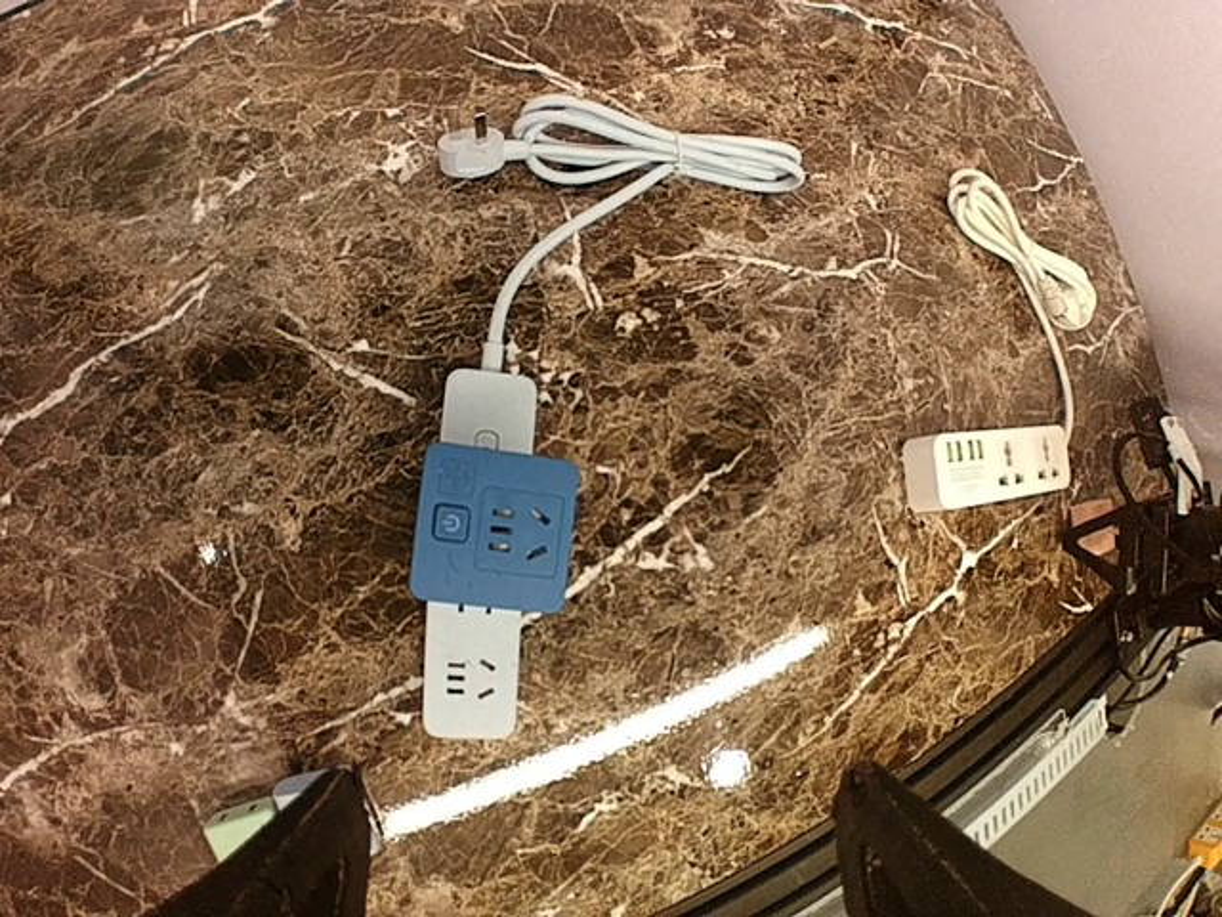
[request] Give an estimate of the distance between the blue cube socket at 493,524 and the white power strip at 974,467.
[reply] Around 32 centimetres
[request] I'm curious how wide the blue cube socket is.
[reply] Around 6 centimetres
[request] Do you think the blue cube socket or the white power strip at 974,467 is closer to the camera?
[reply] The blue cube socket
